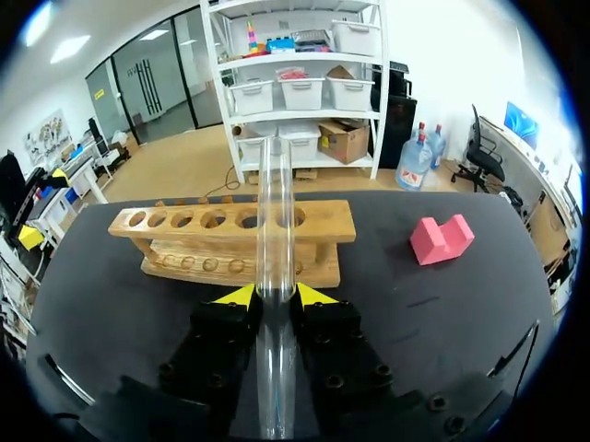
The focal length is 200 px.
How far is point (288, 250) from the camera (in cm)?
10.3
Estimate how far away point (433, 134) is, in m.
1.38
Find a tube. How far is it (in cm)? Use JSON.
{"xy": [275, 248], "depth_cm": 10.2}
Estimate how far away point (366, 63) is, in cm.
118.6
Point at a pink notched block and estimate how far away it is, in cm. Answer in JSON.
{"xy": [435, 243], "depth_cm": 15.8}
